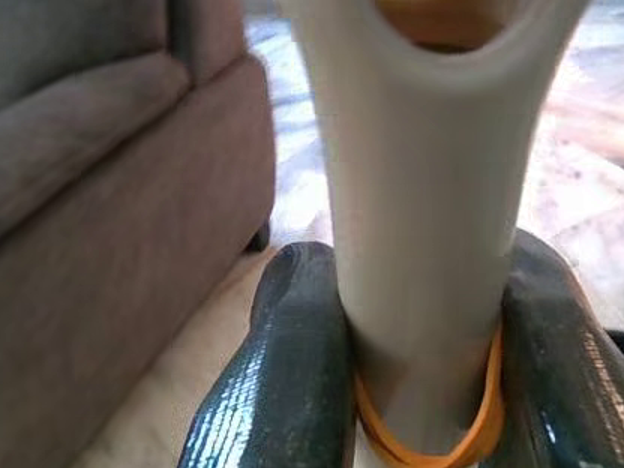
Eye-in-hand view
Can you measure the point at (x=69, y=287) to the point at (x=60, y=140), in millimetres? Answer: My estimate is 202 mm.
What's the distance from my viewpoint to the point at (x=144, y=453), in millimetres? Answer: I'd estimate 1046 mm.
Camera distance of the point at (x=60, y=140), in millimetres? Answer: About 869 mm from the camera.
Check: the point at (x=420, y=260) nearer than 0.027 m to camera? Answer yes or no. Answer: No.
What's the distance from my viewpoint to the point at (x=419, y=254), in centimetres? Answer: Around 6.4 cm.
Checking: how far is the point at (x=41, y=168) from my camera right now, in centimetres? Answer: Approximately 85.5 cm.
